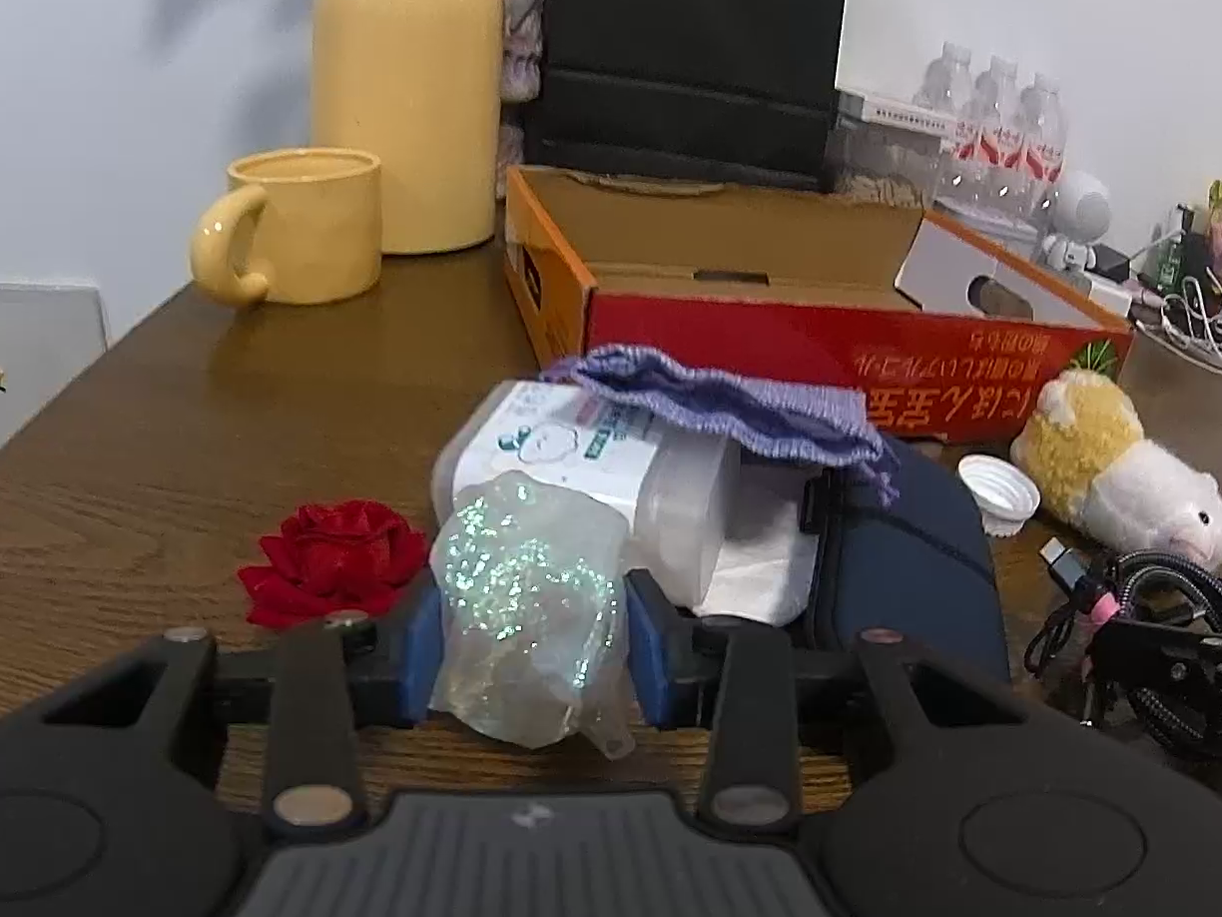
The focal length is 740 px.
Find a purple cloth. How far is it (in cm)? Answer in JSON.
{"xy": [724, 407], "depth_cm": 19.7}
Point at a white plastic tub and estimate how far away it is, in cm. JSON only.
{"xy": [604, 461], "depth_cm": 20.7}
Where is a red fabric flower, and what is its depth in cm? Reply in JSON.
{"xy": [329, 561], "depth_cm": 18.7}
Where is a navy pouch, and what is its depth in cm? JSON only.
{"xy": [904, 551], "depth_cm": 19.6}
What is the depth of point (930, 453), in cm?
31.6
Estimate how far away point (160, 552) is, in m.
0.228
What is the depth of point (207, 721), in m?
0.082
